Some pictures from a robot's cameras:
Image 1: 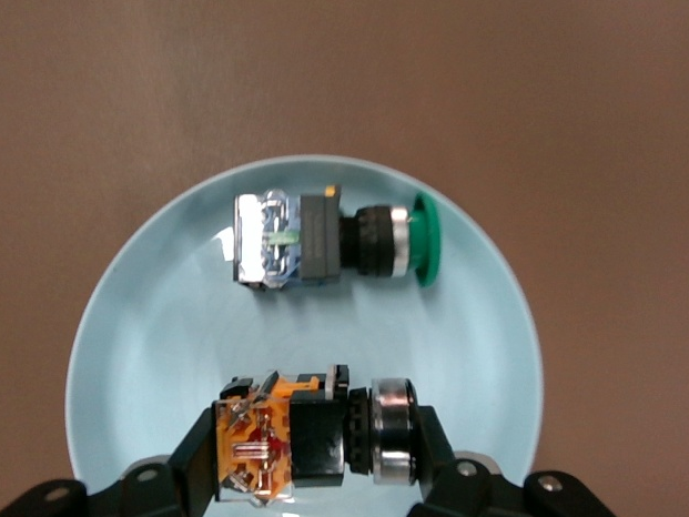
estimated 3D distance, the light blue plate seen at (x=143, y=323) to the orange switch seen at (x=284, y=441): 8.3 centimetres.
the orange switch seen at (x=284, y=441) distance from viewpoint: 13.5 centimetres.
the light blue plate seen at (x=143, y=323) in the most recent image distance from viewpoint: 17.8 centimetres.
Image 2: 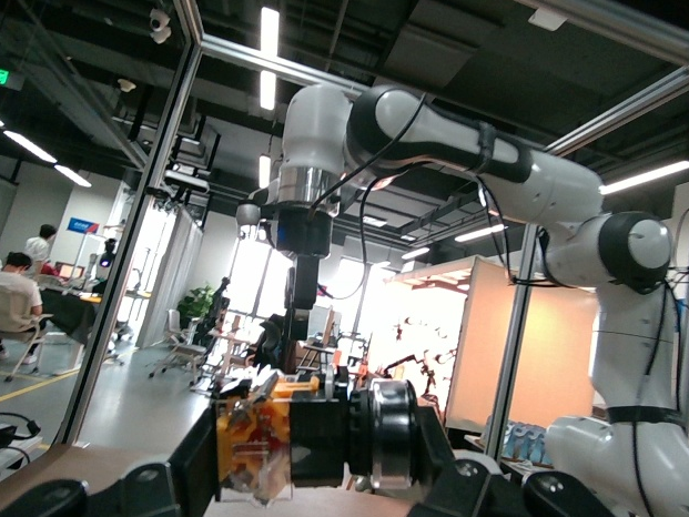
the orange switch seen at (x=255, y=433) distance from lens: 13.6 centimetres.
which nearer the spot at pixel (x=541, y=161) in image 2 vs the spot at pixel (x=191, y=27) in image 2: The spot at pixel (x=541, y=161) in image 2.
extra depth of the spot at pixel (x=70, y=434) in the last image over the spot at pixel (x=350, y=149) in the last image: 49.2 centimetres.
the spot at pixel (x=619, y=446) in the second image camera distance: 61.8 centimetres.
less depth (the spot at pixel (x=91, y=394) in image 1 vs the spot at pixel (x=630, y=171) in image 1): The spot at pixel (x=91, y=394) in image 1.
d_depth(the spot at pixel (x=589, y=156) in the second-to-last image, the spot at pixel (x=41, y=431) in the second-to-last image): 3.7 centimetres.
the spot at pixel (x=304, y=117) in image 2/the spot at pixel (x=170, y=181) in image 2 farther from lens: The spot at pixel (x=170, y=181) in image 2.
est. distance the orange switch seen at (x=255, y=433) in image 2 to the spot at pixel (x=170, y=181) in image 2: 114.9 centimetres.
